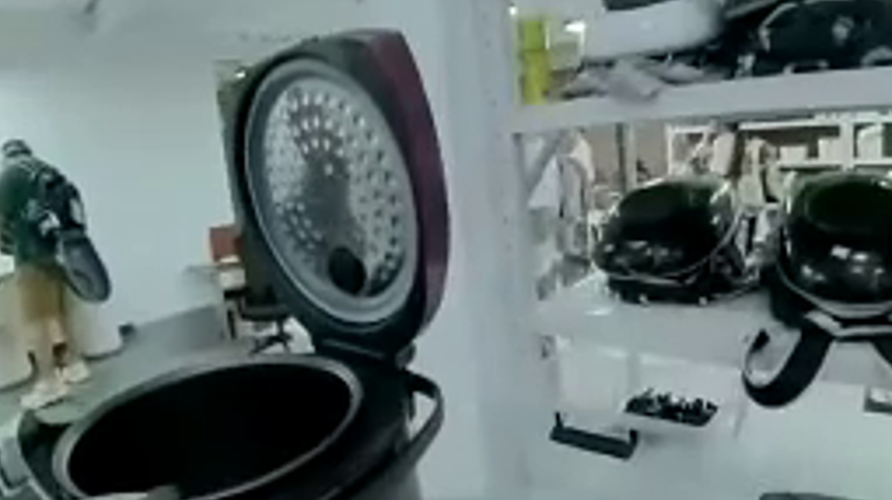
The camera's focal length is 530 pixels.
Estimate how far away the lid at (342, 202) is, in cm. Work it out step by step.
True size ≈ 27.2 cm
Edges: (310, 44), (373, 356)
Size in the image = √((373 − 310)² + (356 − 44)²) = 318 px
Depth = focal length × true size / size in the image = 530 × 27.2 / 318 = 45.3 cm
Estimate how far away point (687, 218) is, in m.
1.087
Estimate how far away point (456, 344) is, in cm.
114.4
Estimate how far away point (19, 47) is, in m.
3.226
